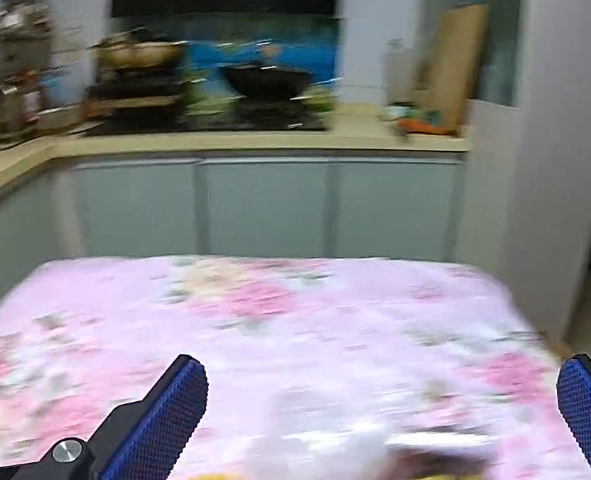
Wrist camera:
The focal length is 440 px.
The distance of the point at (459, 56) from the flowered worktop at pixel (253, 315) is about 1.045 metres.
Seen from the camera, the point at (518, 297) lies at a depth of 1.085 metres.
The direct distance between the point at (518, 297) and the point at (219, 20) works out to 1.404 metres.
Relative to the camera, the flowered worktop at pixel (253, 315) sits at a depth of 0.488 metres.
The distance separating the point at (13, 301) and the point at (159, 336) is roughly 0.227 metres.
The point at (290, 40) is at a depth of 1.545 metres.
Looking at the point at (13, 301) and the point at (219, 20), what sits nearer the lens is the point at (13, 301).
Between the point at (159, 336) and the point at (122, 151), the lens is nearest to the point at (159, 336).
